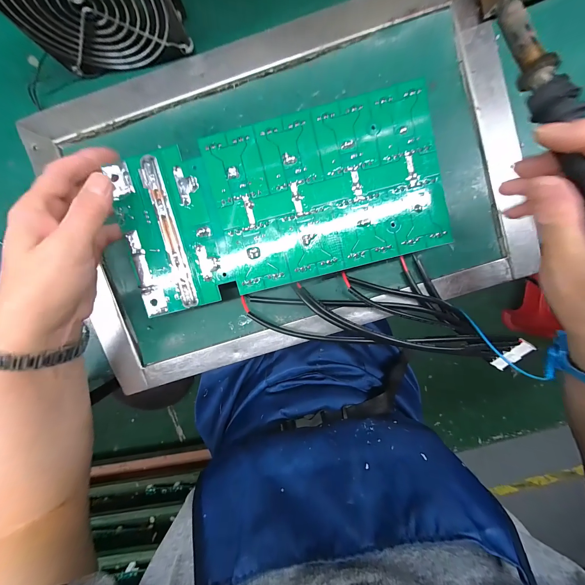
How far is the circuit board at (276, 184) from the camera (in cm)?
20.3
